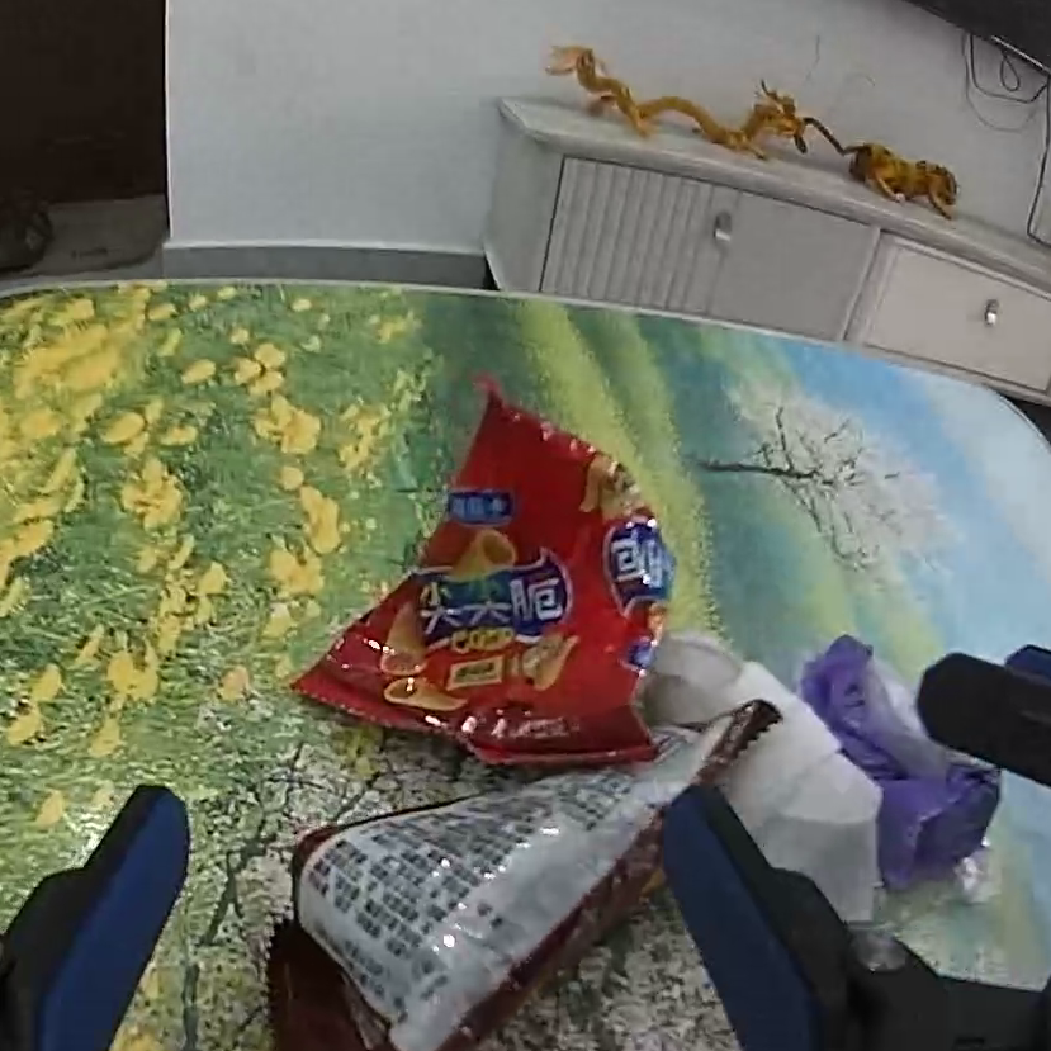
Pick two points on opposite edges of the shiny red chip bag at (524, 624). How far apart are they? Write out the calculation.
Actual size ≈ 6.7 cm
Edges: (456, 745), (617, 461)
Apparent size = √((617 - 456)² + (745 - 461)²) = 326 px
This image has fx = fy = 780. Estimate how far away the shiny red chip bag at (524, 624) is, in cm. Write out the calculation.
Distance from the camera = focal length · actual size / apparent size = 780 · 6.7 / 326 = 16.0 cm
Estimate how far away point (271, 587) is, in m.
0.206
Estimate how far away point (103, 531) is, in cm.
21.6
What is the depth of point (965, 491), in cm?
28.3
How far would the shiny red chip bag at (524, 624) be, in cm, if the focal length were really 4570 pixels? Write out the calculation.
Distance from the camera = focal length · actual size / apparent size = 4570 · 6.7 / 326 = 93.9 cm
